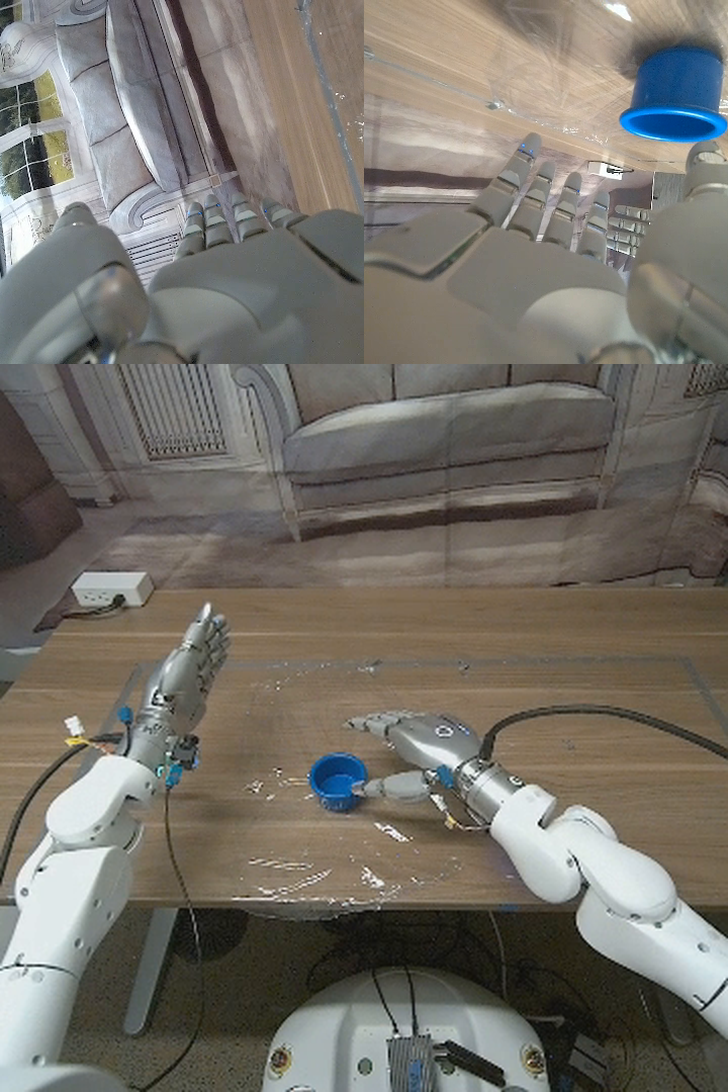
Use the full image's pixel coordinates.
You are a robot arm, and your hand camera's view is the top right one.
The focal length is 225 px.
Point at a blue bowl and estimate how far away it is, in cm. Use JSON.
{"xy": [674, 93], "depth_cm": 15.6}
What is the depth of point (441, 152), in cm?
57.6
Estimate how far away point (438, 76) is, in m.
0.31
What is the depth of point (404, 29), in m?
0.21
